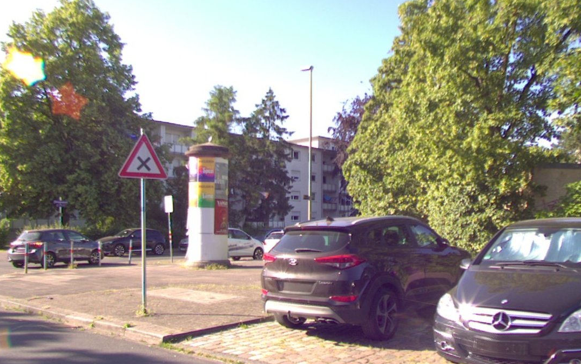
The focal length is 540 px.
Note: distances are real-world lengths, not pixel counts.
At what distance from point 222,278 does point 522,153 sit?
326 inches

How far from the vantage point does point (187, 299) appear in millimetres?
10600

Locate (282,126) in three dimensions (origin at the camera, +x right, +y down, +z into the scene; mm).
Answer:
(-873, -6039, 61641)

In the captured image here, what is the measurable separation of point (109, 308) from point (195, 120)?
1496 inches

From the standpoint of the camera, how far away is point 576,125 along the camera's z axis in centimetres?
1094

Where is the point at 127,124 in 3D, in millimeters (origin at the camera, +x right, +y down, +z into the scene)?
(-11217, -3790, 37996)

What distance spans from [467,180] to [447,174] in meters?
1.68

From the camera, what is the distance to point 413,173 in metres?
16.3

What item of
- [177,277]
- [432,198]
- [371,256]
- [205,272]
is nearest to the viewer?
[371,256]

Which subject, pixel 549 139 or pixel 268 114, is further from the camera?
pixel 268 114

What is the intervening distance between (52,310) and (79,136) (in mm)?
28896

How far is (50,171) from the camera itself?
34.6 meters

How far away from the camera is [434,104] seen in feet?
44.8

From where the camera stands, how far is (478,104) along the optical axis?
15654 millimetres

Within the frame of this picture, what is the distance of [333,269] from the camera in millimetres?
6730

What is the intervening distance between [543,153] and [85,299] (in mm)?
10178

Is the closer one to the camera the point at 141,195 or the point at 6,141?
the point at 6,141

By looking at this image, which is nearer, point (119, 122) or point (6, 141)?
point (6, 141)

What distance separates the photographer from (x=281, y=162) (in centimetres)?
6042

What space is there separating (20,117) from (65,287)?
1070 inches

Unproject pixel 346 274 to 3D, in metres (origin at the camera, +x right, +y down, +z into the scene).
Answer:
(0.71, 1.14, 6.73)

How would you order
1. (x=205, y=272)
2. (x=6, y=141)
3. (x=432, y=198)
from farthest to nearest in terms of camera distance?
1. (x=6, y=141)
2. (x=205, y=272)
3. (x=432, y=198)

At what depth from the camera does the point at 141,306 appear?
9.79 meters
